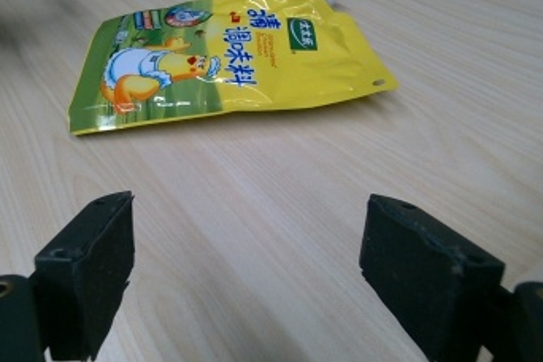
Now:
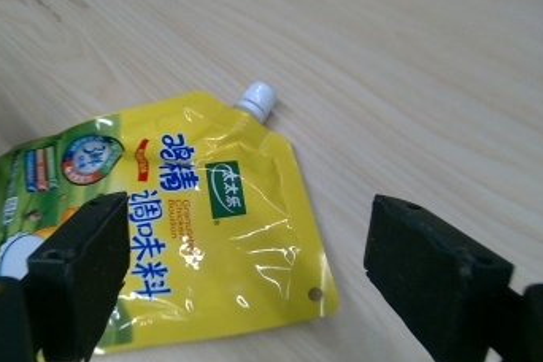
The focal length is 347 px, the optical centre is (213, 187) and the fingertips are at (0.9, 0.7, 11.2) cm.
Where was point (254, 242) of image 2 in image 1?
[323, 66]
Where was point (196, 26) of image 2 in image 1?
out of view
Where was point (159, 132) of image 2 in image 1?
[245, 7]
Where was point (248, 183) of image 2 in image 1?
[320, 32]
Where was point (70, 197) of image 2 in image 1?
[172, 33]
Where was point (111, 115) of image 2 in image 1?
out of view
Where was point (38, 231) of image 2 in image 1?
[145, 46]
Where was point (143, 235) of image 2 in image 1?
[236, 49]
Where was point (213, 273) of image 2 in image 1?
[290, 79]
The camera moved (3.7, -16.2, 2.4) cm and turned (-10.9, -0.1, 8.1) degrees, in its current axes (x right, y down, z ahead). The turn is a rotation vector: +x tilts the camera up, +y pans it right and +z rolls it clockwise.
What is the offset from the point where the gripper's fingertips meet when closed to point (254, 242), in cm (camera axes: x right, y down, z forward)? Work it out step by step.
Match in image 1: (323, 66)
Lens distortion: small
Corrected for the turn = (323, 66) rotated by (10.9, 0.1, -8.1) degrees = (309, -31)
Shift in y = -31 − 242 = -273 px
Pixels from centre = -31 − 187 = -218 px
Depth = (focal length × move down − pixels from centre × move ahead) / shift = (347 × (-16.2) − (-218) × 2.4) / (-273) = (-5621.4 − (-523.2)) / (-273) = -5098.2 / (-273) = 18.7 cm
Right of the camera = (x − centre x) × depth / focal length = (254 − 213) × 18.7 / 347 = 2.2 cm
Down from the camera = (y − centre y) × depth / focal length = (242 − 187) × 18.7 / 347 = 3.0 cm
From the fingertips = (right, down, depth) − fingertips = (2.2, 3.0, 18.7) − (0.9, 0.7, 11.2) = (1.3, 2.3, 7.5) cm
Between the fingers? no
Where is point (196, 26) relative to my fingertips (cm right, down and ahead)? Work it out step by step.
Match in image 1: out of view, so can't triangulate
Depth ≈ 27.4 cm
Right of the camera = (x − centre x) × depth / focal length = (196 − 213) × 27.4 / 347 = -1.3 cm
Down from the camera = (y − centre y) × depth / focal length = (26 − 187) × 27.4 / 347 = -12.7 cm
From the fingertips = (right, down, depth) − fingertips = (-1.3, -12.7, 27.4) − (0.9, 0.7, 11.2) = (-2.2, -13.4, 16.2) cm
Between the fingers? no
